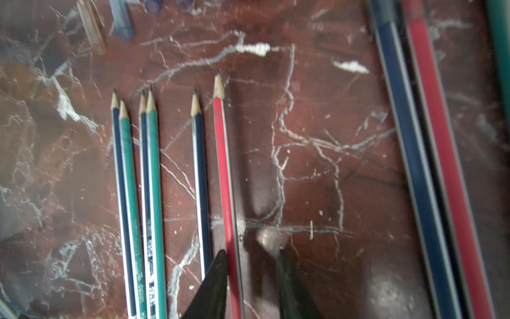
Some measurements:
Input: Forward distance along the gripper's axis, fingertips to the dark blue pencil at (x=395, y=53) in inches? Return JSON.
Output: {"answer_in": 1.0}
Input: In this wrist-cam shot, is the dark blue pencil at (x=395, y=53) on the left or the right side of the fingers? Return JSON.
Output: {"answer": "right"}
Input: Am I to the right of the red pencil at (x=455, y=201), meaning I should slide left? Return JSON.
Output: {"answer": false}
